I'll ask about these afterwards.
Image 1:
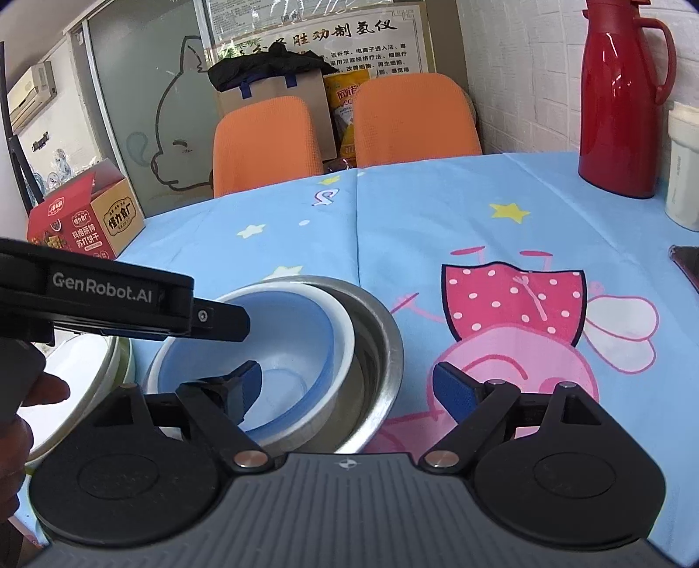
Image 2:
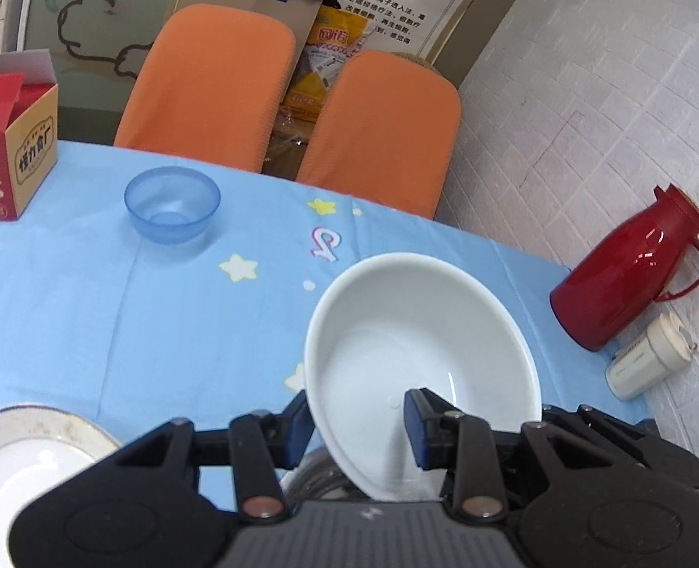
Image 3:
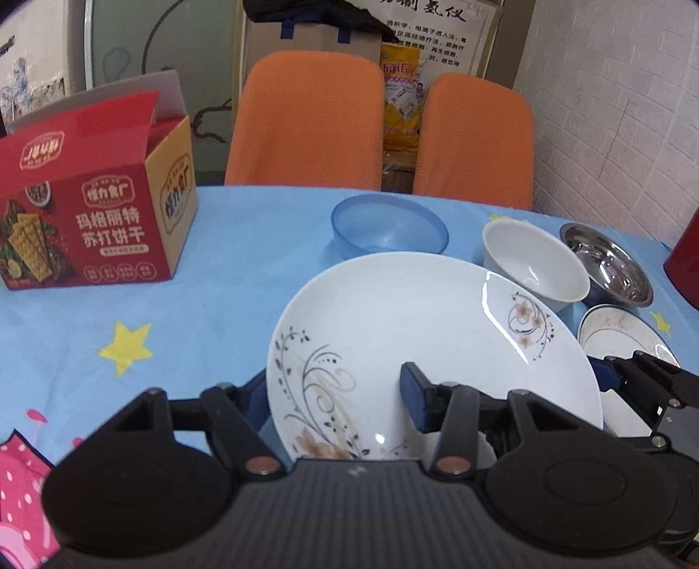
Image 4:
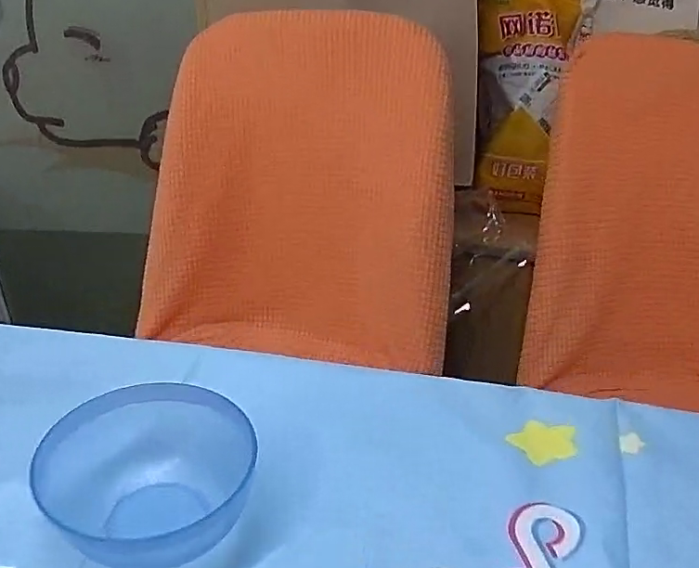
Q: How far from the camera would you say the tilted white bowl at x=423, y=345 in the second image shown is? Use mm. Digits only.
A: 171
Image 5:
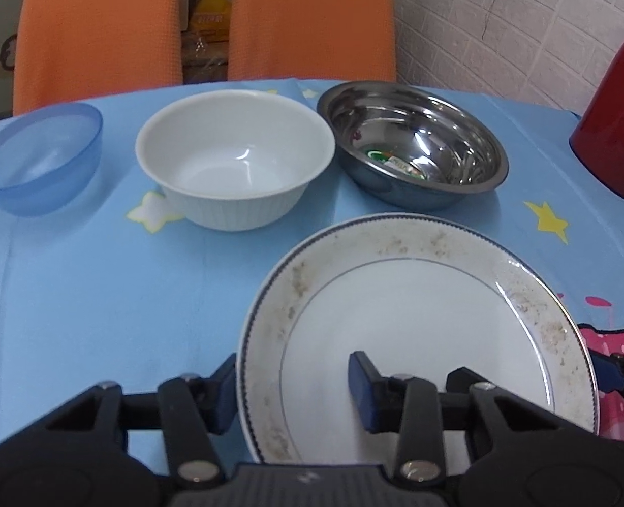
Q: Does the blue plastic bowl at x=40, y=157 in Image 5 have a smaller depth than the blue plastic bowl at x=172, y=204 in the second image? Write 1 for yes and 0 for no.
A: 1
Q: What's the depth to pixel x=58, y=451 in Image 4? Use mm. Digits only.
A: 287
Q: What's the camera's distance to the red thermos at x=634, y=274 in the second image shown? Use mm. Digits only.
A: 429
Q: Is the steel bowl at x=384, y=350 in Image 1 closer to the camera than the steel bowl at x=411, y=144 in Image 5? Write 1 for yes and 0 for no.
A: 1
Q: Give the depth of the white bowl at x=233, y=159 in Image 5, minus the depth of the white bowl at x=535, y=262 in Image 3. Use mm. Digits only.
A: -51
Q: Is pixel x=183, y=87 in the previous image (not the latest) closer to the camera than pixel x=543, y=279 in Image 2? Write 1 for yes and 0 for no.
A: 0
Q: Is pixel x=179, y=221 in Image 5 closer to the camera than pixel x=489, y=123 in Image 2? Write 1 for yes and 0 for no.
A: 1
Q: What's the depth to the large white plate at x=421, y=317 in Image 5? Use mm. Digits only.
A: 183
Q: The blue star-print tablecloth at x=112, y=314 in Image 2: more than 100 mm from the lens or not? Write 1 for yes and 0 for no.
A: 1
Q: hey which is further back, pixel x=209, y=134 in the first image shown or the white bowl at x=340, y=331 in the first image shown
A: pixel x=209, y=134 in the first image shown
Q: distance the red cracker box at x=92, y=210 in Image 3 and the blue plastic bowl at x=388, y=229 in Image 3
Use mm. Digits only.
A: 268
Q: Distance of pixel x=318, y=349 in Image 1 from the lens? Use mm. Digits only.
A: 165
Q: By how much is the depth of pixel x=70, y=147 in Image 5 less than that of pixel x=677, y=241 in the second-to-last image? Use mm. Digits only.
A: 491
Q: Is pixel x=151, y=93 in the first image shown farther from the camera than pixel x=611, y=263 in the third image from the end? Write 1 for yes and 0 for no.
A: 1
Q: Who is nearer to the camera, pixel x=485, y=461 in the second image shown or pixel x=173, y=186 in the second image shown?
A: pixel x=485, y=461 in the second image shown
